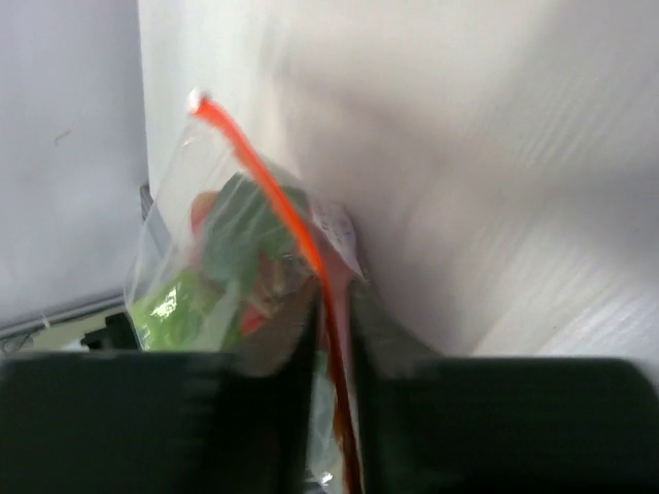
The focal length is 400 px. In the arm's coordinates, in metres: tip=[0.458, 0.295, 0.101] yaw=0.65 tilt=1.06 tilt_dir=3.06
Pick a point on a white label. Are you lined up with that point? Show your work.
White label: pixel (340, 226)
Going straight down, the gripper lands at: (464, 258)
Offset right in the image ≈ -0.073 m
Offset up in the image ≈ 0.006 m
Image right, in the arm's axes = (cos(yaw), sin(yaw)) = (cos(0.65), sin(0.65)) = (0.796, 0.605)
Image up, in the arm's axes = (-sin(yaw), cos(yaw)) = (-0.605, 0.796)
Move = offset right × image right + offset up × image up = -0.073 × (0.796, 0.605) + 0.006 × (-0.605, 0.796) = (-0.062, -0.039) m
New position = tip + move = (0.458, 0.295) + (-0.062, -0.039) = (0.396, 0.256) m
Distance to move = √((-0.062)² + (-0.039)²) = 0.073 m
Lined up (within 0.02 m)? 0.073 ≥ 0.02, so no
